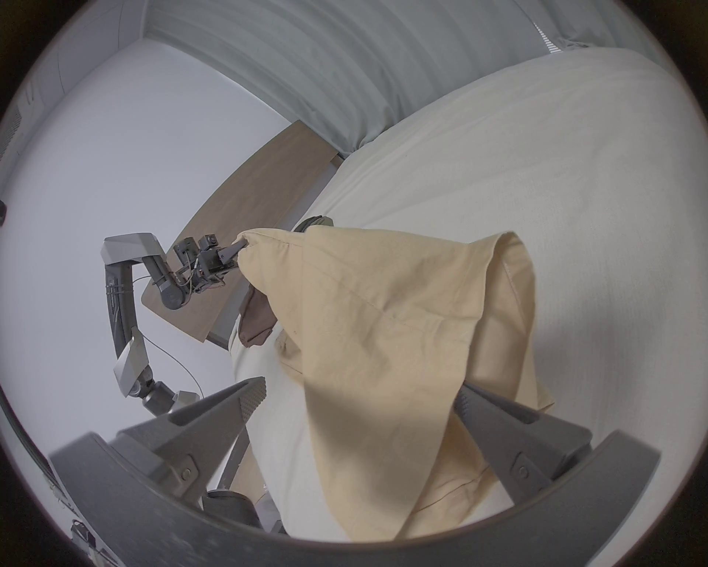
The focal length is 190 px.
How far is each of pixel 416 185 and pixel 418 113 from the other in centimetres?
81.5

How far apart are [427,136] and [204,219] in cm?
103.9

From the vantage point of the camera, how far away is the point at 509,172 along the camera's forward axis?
16.8 centimetres

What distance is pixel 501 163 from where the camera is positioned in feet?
0.60

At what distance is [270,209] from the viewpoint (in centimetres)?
99.2

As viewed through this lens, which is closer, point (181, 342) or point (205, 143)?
point (181, 342)

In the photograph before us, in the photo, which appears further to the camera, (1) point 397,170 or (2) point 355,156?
(2) point 355,156

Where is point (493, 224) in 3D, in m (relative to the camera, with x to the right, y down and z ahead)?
(0.139, -0.059, 0.158)

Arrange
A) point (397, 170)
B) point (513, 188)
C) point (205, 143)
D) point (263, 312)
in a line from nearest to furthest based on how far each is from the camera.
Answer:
1. point (513, 188)
2. point (397, 170)
3. point (263, 312)
4. point (205, 143)

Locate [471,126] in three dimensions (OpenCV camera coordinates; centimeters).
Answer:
(24.6, -32.9, 28.9)

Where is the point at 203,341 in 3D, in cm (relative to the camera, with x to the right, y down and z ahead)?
(-74.0, 28.1, 76.7)

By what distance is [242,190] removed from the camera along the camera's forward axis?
35.54 inches

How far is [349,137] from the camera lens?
3.656 feet

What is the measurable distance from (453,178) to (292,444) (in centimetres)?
43.0

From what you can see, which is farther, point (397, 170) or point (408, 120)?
point (408, 120)

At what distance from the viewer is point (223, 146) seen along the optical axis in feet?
2.85

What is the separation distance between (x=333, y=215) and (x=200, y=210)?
0.77 m

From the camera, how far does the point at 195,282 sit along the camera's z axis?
354 millimetres

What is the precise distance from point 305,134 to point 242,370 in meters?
1.44

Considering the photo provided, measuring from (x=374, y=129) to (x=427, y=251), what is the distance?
4.289 ft

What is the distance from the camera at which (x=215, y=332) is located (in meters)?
0.81

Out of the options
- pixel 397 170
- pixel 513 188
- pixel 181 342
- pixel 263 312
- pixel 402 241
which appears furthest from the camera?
pixel 181 342

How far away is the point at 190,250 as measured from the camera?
0.35 m
